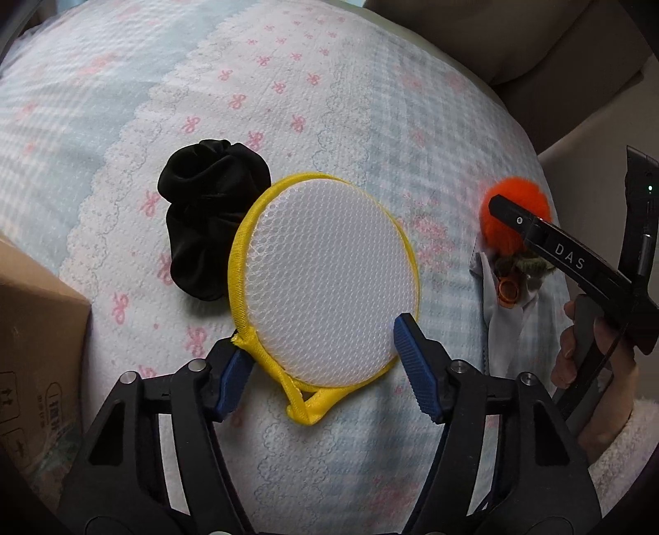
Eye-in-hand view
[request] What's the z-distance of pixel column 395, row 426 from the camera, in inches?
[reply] about 4.9 inches
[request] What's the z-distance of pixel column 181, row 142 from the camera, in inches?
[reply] about 5.2 inches
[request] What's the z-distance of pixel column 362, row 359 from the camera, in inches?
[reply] about 4.4 inches
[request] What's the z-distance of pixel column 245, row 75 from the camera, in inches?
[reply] about 6.4 inches
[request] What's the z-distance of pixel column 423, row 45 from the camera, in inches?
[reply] about 12.5 inches
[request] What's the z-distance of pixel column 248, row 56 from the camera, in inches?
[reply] about 6.8 inches
